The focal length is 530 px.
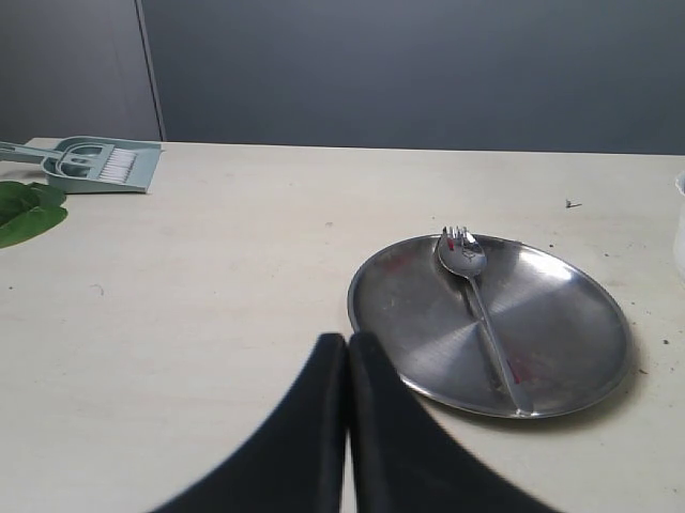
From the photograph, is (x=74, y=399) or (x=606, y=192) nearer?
(x=74, y=399)

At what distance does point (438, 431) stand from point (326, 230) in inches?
17.41

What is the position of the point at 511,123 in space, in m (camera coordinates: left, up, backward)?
(-0.327, 0.211, -1.015)

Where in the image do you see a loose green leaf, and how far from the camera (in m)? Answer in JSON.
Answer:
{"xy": [27, 208], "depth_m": 0.525}

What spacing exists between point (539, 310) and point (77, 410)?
0.334 meters

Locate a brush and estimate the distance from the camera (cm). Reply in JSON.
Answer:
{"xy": [102, 165], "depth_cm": 59.9}

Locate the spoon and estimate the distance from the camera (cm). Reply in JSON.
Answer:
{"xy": [482, 310], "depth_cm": 41.0}

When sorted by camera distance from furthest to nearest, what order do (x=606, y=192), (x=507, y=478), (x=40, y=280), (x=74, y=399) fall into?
(x=606, y=192) > (x=40, y=280) > (x=74, y=399) > (x=507, y=478)

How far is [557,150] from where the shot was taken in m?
1.044

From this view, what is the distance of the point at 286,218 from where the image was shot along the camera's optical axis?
21.11 inches

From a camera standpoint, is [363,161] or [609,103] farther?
[609,103]

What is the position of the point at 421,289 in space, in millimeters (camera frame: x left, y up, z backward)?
(-67, -46, -436)

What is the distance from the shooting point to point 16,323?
39.7 cm

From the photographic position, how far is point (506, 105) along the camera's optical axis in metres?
0.996

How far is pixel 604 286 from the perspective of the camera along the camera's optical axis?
447mm

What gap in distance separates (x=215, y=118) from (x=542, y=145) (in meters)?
0.644

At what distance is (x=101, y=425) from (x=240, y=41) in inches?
30.93

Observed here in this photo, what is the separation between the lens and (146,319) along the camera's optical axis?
0.403 meters

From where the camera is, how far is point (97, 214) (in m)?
0.534

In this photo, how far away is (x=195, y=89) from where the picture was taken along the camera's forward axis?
39.82 inches
